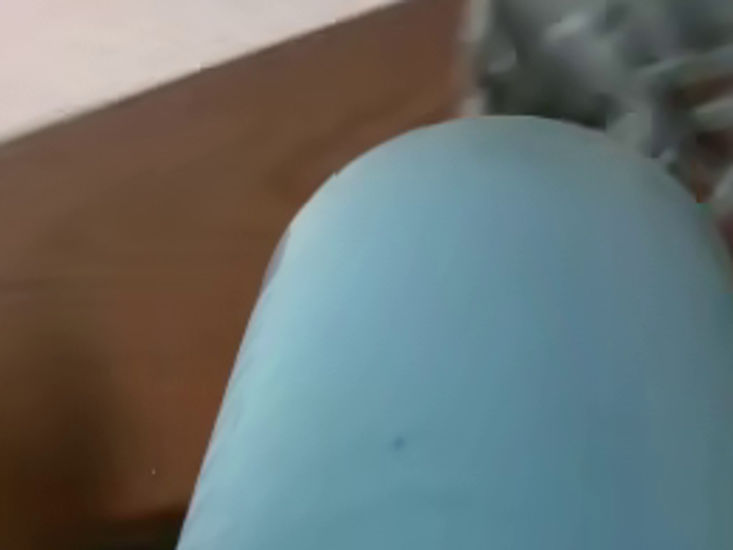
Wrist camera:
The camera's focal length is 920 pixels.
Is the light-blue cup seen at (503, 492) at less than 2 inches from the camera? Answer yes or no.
No.
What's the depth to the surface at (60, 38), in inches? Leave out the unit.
25.5
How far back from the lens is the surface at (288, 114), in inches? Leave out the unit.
23.0
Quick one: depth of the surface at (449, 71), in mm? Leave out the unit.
514
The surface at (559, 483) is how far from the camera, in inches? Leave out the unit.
2.7
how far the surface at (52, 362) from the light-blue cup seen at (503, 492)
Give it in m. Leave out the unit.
0.595
